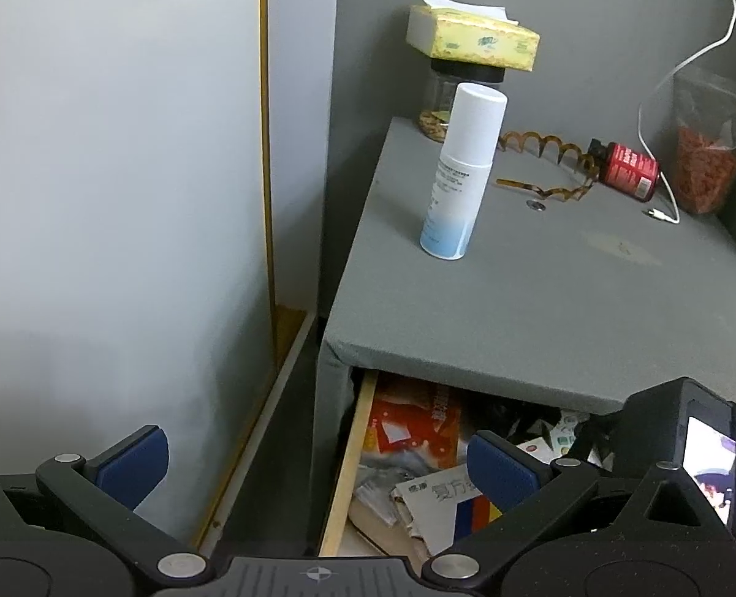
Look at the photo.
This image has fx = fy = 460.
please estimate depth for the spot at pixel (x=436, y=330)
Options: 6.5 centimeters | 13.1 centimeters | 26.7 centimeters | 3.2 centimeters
26.7 centimeters
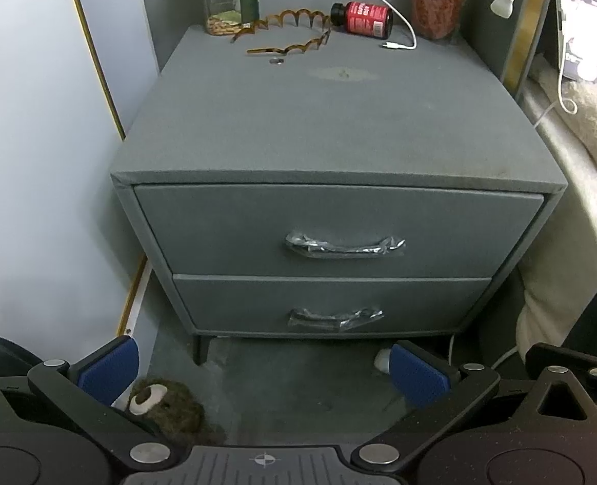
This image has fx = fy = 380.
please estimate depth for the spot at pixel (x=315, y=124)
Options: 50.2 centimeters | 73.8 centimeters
50.2 centimeters
